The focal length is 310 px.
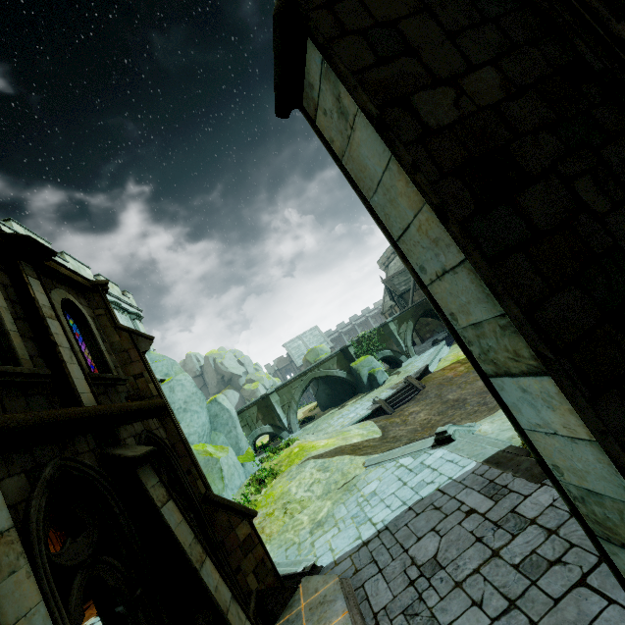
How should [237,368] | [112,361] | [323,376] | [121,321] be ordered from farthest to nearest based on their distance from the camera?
1. [237,368]
2. [323,376]
3. [121,321]
4. [112,361]

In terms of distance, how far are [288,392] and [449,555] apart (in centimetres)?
2572

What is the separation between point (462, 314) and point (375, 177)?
166cm

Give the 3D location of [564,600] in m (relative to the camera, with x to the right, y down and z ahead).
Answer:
(3.57, 4.09, 4.43)

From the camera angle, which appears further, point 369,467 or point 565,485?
point 369,467

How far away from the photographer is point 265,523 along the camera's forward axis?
41.5ft

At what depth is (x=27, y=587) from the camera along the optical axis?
102 inches

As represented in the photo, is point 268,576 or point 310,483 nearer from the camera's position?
point 268,576

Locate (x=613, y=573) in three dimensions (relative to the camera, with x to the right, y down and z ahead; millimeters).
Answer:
(2866, 2490, 2980)

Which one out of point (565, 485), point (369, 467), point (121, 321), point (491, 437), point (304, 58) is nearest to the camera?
point (565, 485)

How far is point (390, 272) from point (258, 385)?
32256 millimetres

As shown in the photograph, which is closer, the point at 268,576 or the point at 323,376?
the point at 268,576

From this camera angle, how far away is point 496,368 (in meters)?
3.06

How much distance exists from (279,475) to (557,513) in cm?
1307

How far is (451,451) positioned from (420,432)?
20.2 feet

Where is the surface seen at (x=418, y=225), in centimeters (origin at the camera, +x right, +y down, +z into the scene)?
(102, -84, 303)

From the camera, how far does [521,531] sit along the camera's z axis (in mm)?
5918

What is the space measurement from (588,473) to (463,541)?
16.8ft

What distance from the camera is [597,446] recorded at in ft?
8.04

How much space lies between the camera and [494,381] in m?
3.19

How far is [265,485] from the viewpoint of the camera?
15.6 meters

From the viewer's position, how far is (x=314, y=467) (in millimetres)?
14774

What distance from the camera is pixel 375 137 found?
296 cm
